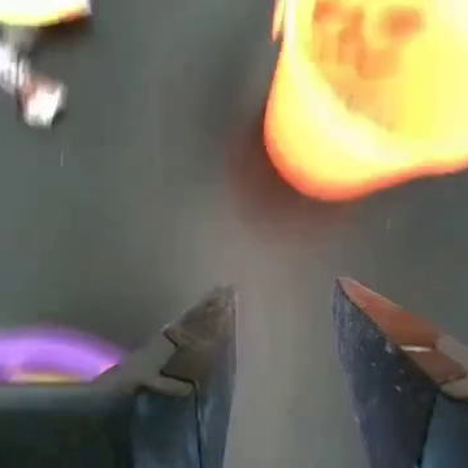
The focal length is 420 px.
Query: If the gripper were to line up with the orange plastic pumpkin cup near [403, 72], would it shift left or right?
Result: Right, judging by the image.
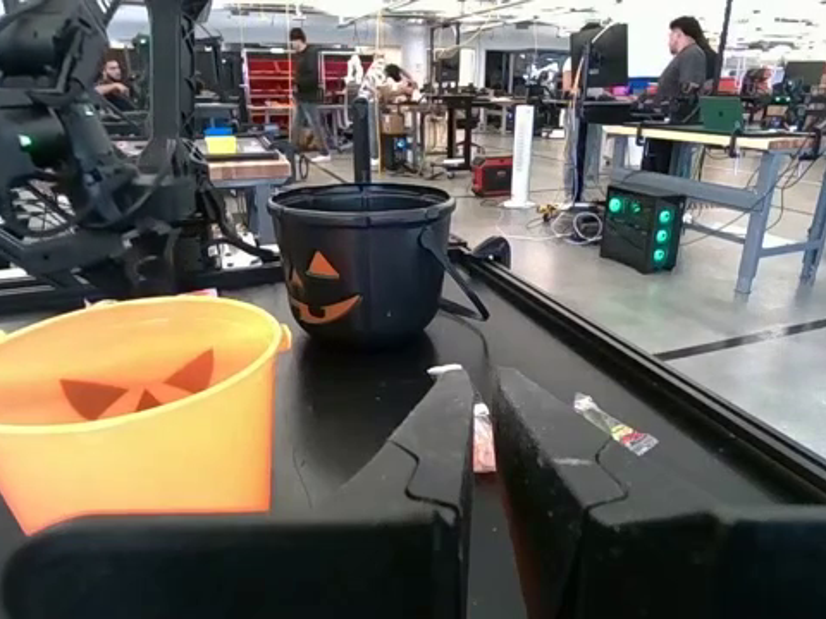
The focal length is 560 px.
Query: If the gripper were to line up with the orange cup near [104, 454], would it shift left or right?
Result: Left, judging by the image.
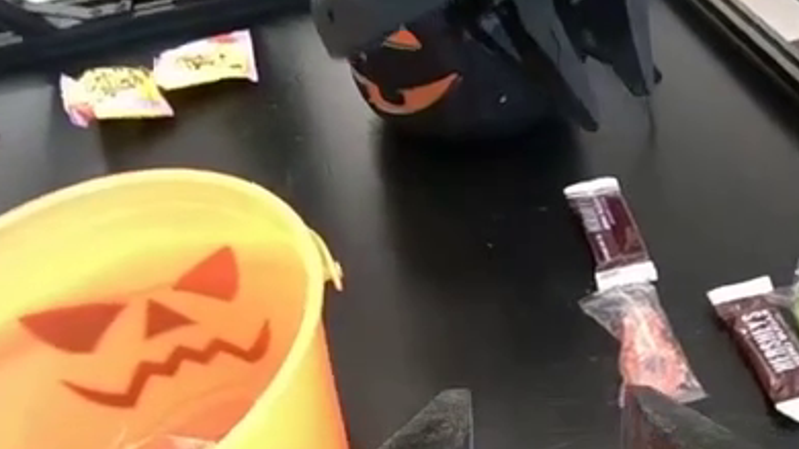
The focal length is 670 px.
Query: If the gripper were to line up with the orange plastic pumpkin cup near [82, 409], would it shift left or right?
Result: Left, judging by the image.
